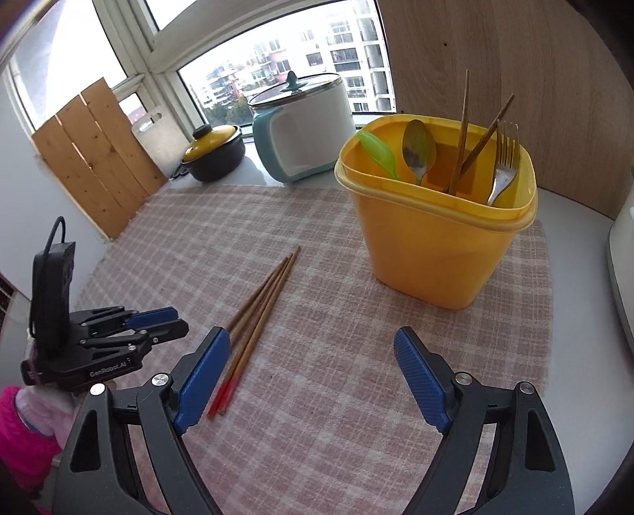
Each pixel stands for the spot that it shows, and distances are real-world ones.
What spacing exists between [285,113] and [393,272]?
27.0cm

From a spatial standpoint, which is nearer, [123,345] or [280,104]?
[123,345]

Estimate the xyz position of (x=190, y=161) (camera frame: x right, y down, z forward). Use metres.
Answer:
(-0.269, -0.226, 0.459)

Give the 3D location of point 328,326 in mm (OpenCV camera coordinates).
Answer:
(16, 63, 241)

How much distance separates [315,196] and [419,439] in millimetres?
342

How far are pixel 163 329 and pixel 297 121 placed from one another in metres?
0.32

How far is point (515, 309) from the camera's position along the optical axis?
18.3cm

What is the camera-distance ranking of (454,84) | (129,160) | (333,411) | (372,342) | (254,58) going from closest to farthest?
(333,411)
(372,342)
(454,84)
(254,58)
(129,160)

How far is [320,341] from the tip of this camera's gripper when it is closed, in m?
0.11

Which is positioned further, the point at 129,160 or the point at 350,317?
the point at 129,160

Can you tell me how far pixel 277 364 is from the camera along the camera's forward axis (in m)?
0.23

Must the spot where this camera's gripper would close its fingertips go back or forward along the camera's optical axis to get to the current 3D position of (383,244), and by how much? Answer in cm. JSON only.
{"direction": "forward", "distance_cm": 5.8}

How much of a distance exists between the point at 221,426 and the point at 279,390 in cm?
8.0

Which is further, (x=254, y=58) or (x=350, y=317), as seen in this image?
(x=254, y=58)

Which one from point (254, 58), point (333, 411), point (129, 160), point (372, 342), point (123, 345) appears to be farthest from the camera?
point (129, 160)

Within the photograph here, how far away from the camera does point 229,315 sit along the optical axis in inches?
11.09

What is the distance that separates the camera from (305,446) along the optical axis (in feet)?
0.57

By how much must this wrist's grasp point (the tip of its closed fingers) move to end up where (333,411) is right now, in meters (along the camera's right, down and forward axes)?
(0.017, 0.095, 0.060)

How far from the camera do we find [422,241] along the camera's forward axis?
150 mm

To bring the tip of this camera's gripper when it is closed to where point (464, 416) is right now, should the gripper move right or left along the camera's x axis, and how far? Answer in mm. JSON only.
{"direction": "right", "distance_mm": 45}

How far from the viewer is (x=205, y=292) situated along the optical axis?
1.036ft

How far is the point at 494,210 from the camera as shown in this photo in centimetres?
9.7

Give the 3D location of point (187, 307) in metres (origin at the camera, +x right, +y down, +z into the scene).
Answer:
(-0.178, 0.062, 0.310)

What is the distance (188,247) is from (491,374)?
46.5cm

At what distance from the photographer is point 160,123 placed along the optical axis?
56.9 centimetres

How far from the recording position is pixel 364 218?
17.4 centimetres

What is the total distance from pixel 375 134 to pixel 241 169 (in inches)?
15.90
